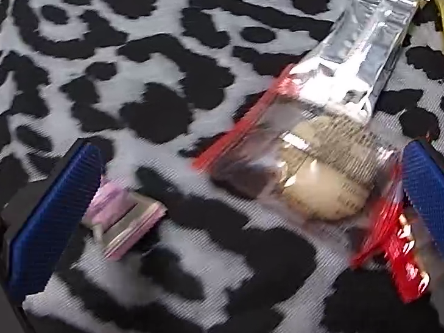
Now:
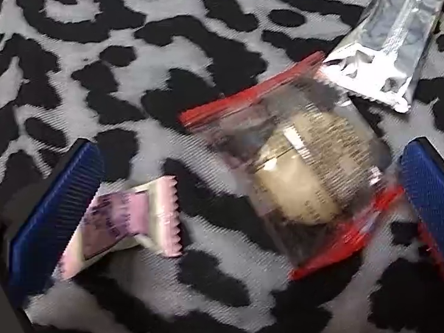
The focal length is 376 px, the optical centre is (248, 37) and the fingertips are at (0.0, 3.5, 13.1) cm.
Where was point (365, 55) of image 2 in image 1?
[328, 69]
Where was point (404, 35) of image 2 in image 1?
[368, 48]
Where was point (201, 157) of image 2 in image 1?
[172, 162]
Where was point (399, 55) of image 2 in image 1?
[361, 68]
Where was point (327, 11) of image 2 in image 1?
[298, 27]
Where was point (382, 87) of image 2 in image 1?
[342, 99]
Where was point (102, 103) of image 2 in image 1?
[85, 113]
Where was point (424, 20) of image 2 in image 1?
[389, 33]
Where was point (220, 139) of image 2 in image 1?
[188, 147]
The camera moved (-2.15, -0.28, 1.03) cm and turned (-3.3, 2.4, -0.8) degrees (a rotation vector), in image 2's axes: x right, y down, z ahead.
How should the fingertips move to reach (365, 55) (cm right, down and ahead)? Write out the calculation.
Same point in image 1: (328, 69)
Lens distortion: small
Corrected for the turn = (328, 69) rotated by (3.3, -2.4, 0.8) degrees = (311, 48)
Shift in x = 311 - 365 = -54 px
Pixels from centre = 311 - 248 = 63 px
Depth = (focal length * move right - pixels from centre * move ahead) / shift = (376 * (-2.15) - 63 * 1.03) / (-54) = (-808.4 - 64.89) / (-54) = -873.29 / (-54) = 16.2 cm
Right of the camera: about 5.2 cm
Down from the camera: about 0.8 cm
From the fingertips = (right, down, depth) - fingertips = (5.2, 0.8, 16.2) - (0.0, 3.5, 13.1) = (5.2, -2.7, 3.1) cm
Would the fingertips close on that exact spot? no
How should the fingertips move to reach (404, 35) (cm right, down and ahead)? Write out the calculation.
Same point in image 1: (368, 48)
Lens distortion: too large to triangulate
Depth by eye: about 15.7 cm
Right of the camera: about 6.9 cm
Down from the camera: about -0.1 cm
From the fingertips = (right, down, depth) - fingertips = (6.9, -0.1, 15.7) - (0.0, 3.5, 13.1) = (6.9, -3.6, 2.6) cm
Would the fingertips close on that exact spot? no
